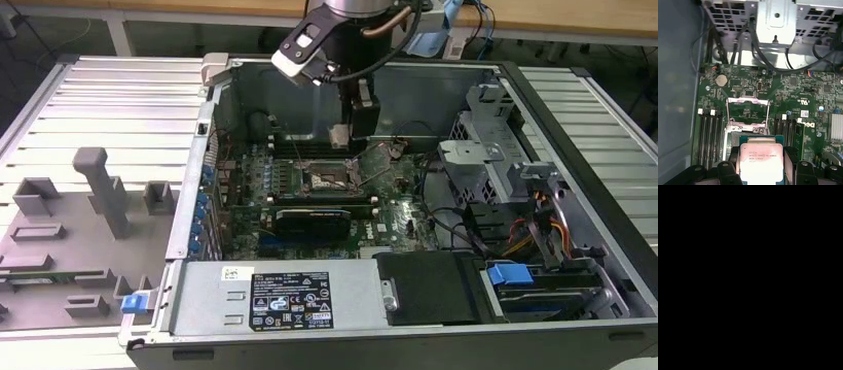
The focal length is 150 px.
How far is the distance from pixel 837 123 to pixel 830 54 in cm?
11.3

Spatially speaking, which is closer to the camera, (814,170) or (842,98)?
(814,170)

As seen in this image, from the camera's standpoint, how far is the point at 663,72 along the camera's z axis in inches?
6.70

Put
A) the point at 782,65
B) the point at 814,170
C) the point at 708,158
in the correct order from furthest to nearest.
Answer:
the point at 782,65
the point at 708,158
the point at 814,170

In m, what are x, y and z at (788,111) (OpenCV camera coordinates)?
(0.063, 0.032, 0.255)

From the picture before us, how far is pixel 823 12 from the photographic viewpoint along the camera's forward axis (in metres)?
0.200

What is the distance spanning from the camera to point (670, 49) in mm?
181

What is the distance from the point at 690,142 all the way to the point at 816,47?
0.909 feet

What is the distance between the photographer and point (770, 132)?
10.11 inches

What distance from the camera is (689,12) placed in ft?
0.714

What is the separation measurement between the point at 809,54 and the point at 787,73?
0.065 meters

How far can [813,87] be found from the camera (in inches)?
10.25

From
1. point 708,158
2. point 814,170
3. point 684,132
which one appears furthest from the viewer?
point 708,158

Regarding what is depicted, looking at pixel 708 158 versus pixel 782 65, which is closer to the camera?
pixel 708 158

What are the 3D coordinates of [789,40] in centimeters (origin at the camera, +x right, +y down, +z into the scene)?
(4.7, -6.3, 18.4)

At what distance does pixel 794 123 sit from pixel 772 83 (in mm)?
77

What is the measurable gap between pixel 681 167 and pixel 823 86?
0.264 m

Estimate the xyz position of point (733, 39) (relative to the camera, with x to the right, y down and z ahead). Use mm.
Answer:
(-31, -100, 288)

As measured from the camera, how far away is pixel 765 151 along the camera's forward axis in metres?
0.150

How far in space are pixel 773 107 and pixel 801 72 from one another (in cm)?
7.7

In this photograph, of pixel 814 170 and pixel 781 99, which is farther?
pixel 781 99

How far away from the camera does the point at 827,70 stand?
27.3 cm

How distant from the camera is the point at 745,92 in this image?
0.865 ft
